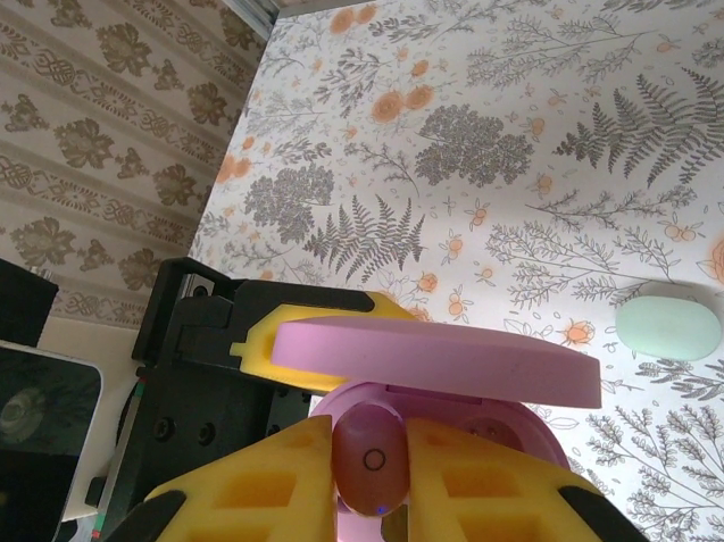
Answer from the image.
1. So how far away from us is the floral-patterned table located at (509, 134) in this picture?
~0.418 metres
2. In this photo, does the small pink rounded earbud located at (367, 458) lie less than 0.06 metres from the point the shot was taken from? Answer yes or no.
No
